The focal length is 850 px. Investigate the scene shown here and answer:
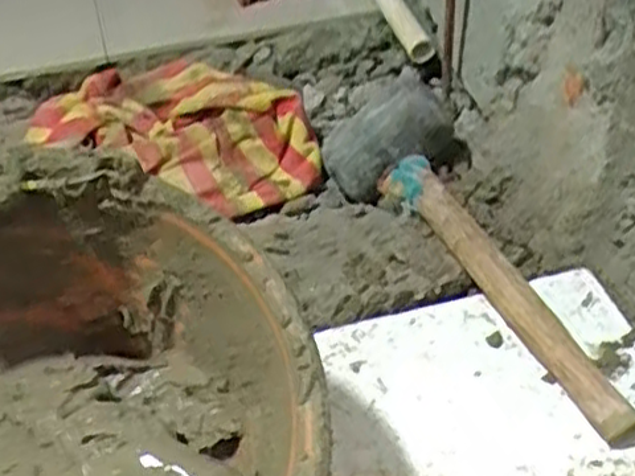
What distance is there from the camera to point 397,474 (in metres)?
0.486

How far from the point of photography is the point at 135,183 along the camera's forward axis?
1.378 feet

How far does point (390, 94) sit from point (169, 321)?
0.857 feet

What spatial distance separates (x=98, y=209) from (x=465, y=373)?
0.815 ft

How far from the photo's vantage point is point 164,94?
69.8 centimetres

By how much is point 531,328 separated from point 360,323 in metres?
0.113

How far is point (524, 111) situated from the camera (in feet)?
2.104

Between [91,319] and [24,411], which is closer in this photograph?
[24,411]

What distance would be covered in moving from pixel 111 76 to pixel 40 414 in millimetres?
389

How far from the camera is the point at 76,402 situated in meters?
0.436

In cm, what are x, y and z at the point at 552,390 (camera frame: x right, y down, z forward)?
(14.3, 9.3, 52.1)

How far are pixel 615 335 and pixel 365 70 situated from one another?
0.341 metres

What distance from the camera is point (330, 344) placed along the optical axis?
1.823 ft

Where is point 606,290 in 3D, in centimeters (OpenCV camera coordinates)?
(19.4, 3.5, 57.5)

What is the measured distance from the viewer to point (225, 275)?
41.4cm

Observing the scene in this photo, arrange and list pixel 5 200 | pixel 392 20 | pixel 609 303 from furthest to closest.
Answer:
1. pixel 392 20
2. pixel 609 303
3. pixel 5 200

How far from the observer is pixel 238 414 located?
0.432 meters

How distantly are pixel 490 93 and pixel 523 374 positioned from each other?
0.234 meters

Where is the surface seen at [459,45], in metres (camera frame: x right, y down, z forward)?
(0.115, -0.156, 0.689)

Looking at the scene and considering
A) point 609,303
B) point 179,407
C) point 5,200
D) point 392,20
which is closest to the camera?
point 5,200

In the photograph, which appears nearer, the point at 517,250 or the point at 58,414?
the point at 58,414

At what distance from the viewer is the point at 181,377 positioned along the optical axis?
0.468m

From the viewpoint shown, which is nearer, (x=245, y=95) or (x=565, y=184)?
(x=565, y=184)
